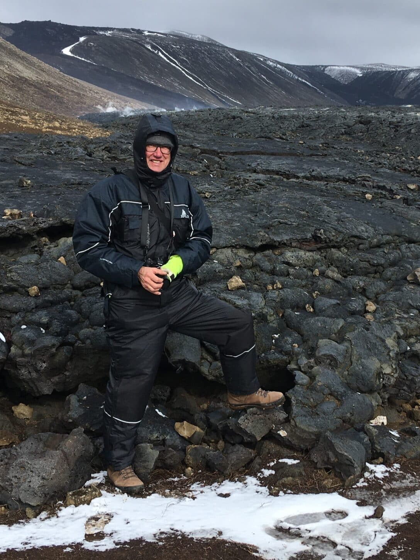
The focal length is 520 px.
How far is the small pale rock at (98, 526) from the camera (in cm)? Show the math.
Opposite edges: (84, 524), (112, 517)
Actual span: about 22.0 cm
Span in the image = sqrt((112 - 84)^2 + (524 - 517)^2) = 29 px
Distance = focal length * actual span / span in the image = 520 * 22.0 / 29 = 394.5 cm
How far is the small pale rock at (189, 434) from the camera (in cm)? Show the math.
Opposite edges: (174, 423), (202, 439)
Actual span: about 31.2 cm
Span in the image = sqrt((202 - 174)^2 + (439 - 423)^2) = 32 px
Distance = focal length * actual span / span in the image = 520 * 31.2 / 32 = 507.0 cm
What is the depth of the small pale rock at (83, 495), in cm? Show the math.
Opposite edges: (64, 502), (101, 493)
Actual span: about 31.0 cm
Span in the image = sqrt((101 - 64)^2 + (502 - 493)^2) = 38 px
Distance = focal length * actual span / span in the image = 520 * 31.0 / 38 = 424.2 cm
